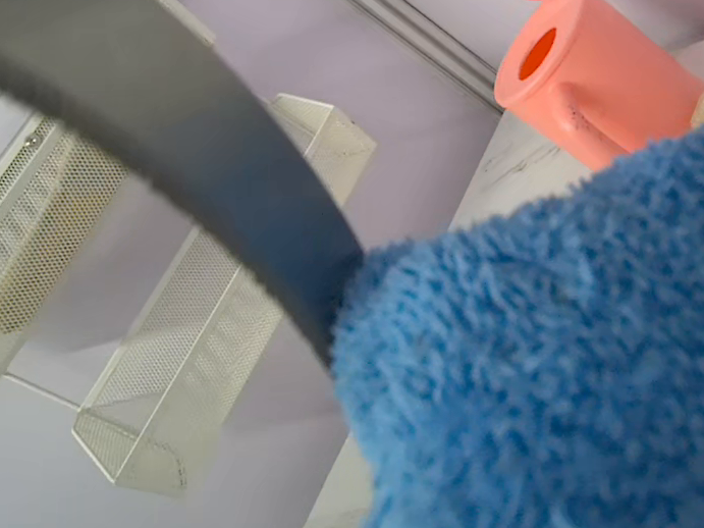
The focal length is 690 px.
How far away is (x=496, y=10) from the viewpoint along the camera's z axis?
0.665m

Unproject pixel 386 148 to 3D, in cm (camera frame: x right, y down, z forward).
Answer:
(4.4, -12.8, 79.4)

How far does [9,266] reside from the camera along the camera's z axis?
58.2 centimetres

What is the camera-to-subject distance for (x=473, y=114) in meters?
0.817

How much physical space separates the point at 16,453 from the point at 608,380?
2.464 feet

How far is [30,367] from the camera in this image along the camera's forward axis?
71.8 cm

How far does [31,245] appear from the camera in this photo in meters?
0.583

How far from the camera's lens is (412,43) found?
78.2 cm

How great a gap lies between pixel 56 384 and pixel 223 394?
0.182 metres

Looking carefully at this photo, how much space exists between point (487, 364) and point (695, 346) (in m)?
0.019

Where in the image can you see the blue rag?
(685, 391)

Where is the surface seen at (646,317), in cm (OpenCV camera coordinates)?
(2.7, 0.5, 6.0)

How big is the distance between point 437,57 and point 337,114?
230mm

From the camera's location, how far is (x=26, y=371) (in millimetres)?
717

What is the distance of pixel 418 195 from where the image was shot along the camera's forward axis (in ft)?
2.645
